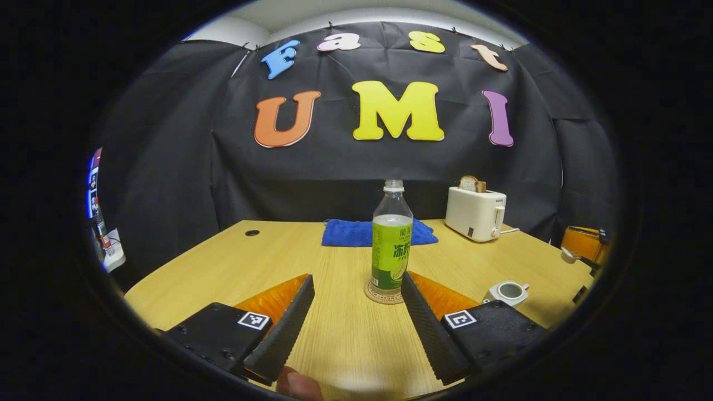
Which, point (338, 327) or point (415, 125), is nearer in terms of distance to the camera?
point (338, 327)

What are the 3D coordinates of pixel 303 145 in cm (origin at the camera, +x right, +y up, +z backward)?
(-19.6, 24.1, -59.8)

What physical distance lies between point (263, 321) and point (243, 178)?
0.72 metres

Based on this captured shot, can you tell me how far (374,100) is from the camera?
0.56 metres

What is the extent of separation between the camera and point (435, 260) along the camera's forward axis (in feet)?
1.17

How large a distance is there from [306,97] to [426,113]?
486mm

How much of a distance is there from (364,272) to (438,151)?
0.52m

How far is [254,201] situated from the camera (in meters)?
0.64

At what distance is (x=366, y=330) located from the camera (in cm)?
17.6

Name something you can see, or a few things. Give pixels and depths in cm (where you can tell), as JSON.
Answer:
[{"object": "green label", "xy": [392, 245], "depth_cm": 22.6}, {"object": "small white ceramic teapot", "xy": [507, 291]}, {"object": "blue folded cloth", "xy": [351, 234], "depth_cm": 51.7}, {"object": "light wooden table", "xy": [223, 267], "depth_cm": 29.1}, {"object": "round cork coaster", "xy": [381, 298], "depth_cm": 24.0}]

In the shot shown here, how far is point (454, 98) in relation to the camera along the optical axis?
51.2 cm

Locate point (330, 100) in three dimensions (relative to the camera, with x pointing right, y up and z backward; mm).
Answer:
(-102, 460, -581)

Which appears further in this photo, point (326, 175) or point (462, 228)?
point (326, 175)

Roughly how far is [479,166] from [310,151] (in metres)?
0.66

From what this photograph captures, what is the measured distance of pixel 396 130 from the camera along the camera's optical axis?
1.877 feet

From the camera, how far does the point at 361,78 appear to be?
54.6cm

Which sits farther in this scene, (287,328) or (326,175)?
(326,175)

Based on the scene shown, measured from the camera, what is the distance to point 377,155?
1.939 feet
